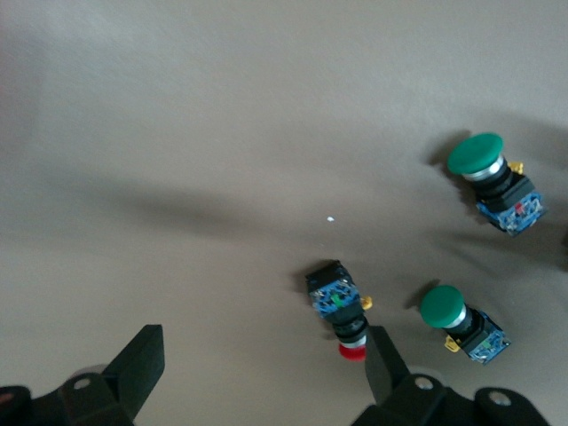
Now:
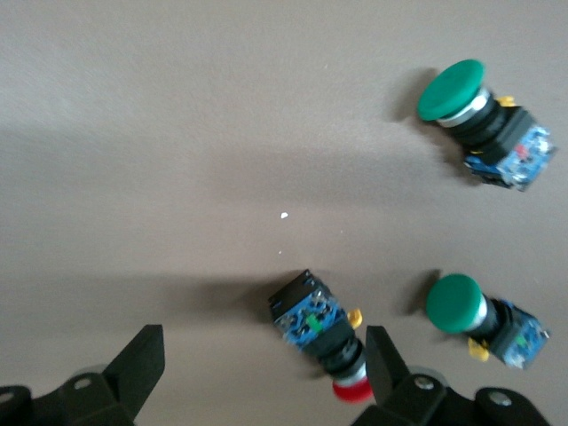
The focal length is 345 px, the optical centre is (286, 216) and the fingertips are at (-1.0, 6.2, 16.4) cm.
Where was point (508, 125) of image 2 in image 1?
[512, 188]
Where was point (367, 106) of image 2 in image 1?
[410, 151]
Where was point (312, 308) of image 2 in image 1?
[338, 289]
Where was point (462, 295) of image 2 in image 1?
[449, 301]
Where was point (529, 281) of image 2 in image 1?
[503, 301]
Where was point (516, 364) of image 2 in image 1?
[478, 359]
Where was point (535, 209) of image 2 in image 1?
[521, 249]
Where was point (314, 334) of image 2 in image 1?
[335, 308]
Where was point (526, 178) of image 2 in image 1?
[517, 228]
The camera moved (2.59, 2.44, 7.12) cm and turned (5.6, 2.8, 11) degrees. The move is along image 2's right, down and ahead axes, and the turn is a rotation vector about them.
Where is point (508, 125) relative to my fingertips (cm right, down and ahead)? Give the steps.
Same point in image 1: (512, 188)
Lens distortion: small
With the camera's turn undone = (512, 188) rotated by (-5.6, -2.8, -11) degrees = (481, 183)
Shift in y = 183 - 125 = 58 px
Pixels from centre = 183 - 216 = -33 px
Depth = (focal length · move down - pixels from centre · move ahead) / shift = (345 · 2.44 - (-33) · 7.12) / 58 = (841.8 - (-234.96)) / 58 = 1076.76 / 58 = 18.6 cm
Right of the camera ≈ 12.1 cm
Down from the camera ≈ -5.0 cm
From the fingertips = (right, down, depth) - fingertips = (12.1, -5.0, 18.6) - (-1.0, 6.2, 16.4) = (13.1, -11.2, 2.2) cm
Would the fingertips close on that exact spot? no
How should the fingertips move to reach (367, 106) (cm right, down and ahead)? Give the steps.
Same point in image 1: (410, 151)
Lens distortion: small
With the camera's turn undone = (410, 151) rotated by (-5.6, -2.8, -11) degrees = (379, 166)
Shift in y = 166 - 106 = 60 px
Pixels from centre = 166 - 216 = -50 px
Depth = (focal length · move down - pixels from centre · move ahead) / shift = (345 · 2.44 - (-50) · 7.12) / 60 = (841.8 - (-356)) / 60 = 1197.8 / 60 = 20.0 cm
Right of the camera = (x - centre x) · depth / focal length = (367 - 286) · 20.0 / 345 = 4.7 cm
Down from the camera = (y - centre y) · depth / focal length = (106 - 216) · 20.0 / 345 = -6.4 cm
From the fingertips = (right, down, depth) - fingertips = (4.7, -6.4, 20.0) - (-1.0, 6.2, 16.4) = (5.7, -12.6, 3.6) cm
Would the fingertips close on that exact spot? no
